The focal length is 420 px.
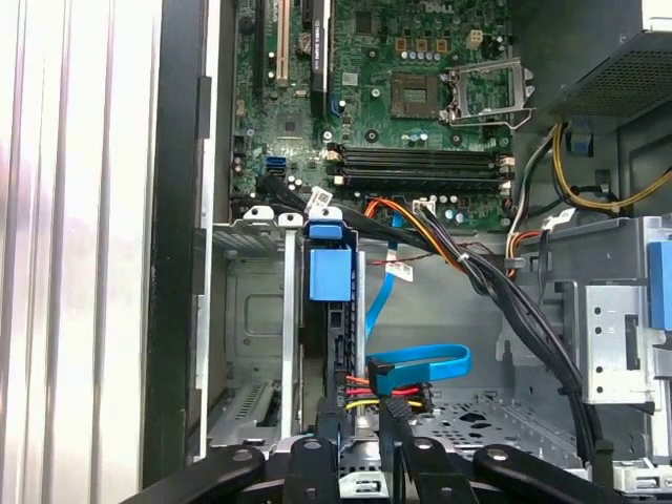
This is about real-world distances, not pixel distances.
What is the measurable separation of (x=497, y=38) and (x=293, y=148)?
0.209 metres

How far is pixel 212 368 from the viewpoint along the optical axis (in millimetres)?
292

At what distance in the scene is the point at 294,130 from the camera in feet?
1.183

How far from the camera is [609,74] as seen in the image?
0.913 feet

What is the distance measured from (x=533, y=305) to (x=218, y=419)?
0.715 feet

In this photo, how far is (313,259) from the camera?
0.693 ft

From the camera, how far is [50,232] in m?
0.363

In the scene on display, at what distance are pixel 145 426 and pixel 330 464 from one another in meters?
0.123

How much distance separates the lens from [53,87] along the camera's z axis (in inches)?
14.67

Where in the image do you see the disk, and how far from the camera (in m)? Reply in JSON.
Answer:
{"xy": [327, 275], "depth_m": 0.213}

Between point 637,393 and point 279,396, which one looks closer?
point 637,393

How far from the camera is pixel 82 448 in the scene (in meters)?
0.351

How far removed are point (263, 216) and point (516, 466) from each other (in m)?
0.154

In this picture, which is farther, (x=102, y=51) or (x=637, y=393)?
(x=102, y=51)

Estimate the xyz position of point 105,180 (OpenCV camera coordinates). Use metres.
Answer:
(-0.204, -0.070, 0.369)

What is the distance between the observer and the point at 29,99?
1.217ft

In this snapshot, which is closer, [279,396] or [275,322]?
[279,396]

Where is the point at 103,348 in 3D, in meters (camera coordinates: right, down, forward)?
(-0.200, 0.078, 0.358)
